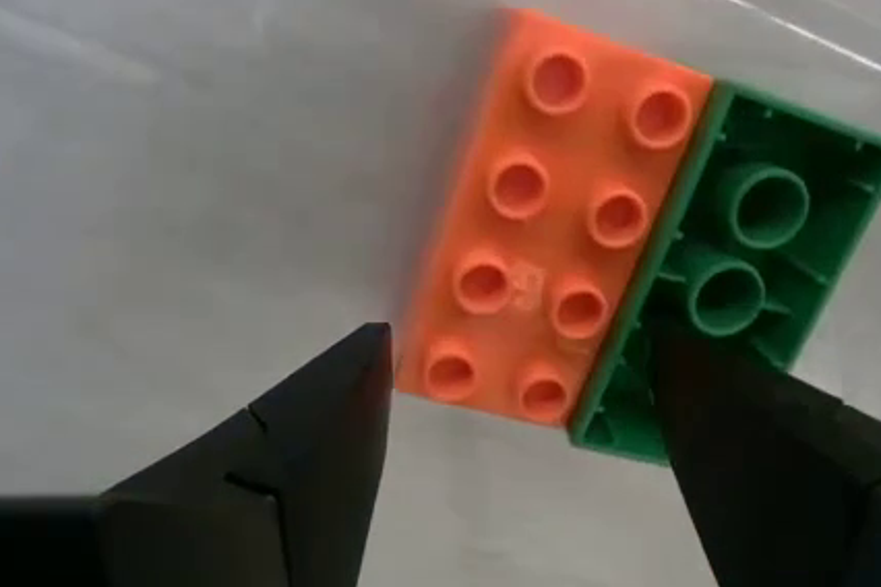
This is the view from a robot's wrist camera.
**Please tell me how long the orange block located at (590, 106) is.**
About 0.058 meters.

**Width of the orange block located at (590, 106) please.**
It's about 0.029 meters across.

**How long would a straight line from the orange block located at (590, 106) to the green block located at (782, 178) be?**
Just about 0.028 meters.

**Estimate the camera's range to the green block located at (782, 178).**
Around 0.091 meters.

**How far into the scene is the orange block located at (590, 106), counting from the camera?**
0.093 meters or so.

